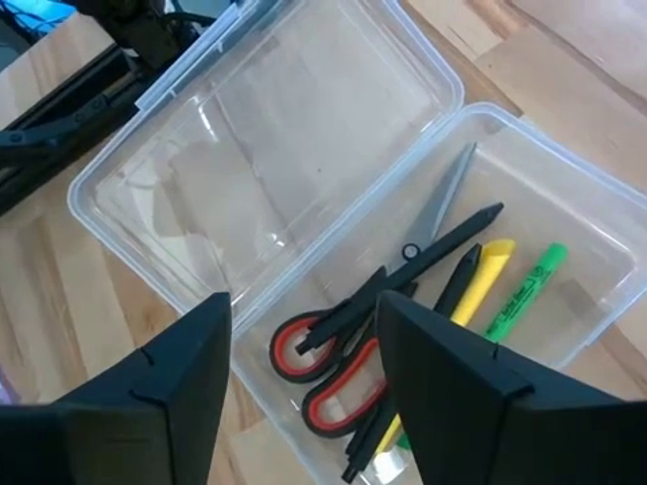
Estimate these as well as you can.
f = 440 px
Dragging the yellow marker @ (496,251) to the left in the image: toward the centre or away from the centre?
Toward the centre

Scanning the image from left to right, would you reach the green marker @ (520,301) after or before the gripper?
After

